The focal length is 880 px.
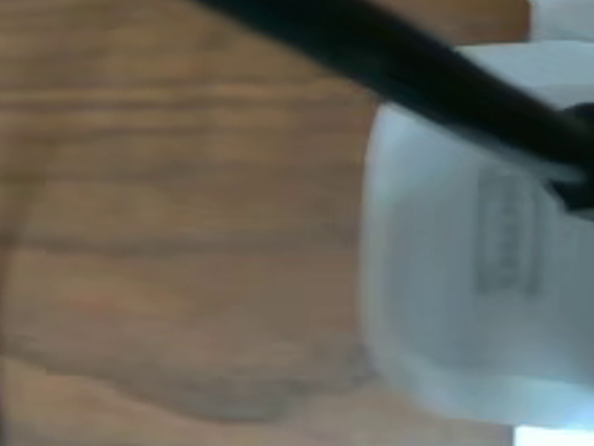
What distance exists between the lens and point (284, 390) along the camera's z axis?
0.19 metres

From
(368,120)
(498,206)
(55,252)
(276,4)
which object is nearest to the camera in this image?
(276,4)

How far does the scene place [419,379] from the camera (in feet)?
0.38

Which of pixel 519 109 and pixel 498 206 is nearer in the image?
pixel 519 109

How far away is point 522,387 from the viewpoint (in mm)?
107

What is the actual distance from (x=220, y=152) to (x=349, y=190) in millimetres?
35

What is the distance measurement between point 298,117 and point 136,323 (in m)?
0.06

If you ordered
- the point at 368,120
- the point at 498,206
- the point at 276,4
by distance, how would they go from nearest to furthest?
the point at 276,4 → the point at 498,206 → the point at 368,120

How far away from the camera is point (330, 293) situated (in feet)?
0.60

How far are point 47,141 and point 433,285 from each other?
146 millimetres

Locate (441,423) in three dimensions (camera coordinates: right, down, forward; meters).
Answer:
(0.028, 0.039, 0.170)

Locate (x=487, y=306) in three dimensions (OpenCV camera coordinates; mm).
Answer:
(24, 10, 108)

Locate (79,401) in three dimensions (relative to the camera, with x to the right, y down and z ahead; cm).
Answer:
(-5.2, 4.3, 22.1)

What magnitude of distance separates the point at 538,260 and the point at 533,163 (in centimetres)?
4.8

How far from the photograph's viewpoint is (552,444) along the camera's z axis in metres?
0.14

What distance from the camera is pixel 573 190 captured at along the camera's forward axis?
6.5 centimetres

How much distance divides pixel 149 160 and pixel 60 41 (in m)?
0.04

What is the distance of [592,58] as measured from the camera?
4.15 inches

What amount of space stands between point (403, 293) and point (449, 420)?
0.06 meters

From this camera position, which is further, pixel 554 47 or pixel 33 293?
pixel 33 293

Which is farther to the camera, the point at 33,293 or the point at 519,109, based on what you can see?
the point at 33,293

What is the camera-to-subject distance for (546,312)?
10.4cm

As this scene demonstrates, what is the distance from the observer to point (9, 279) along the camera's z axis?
0.770 ft
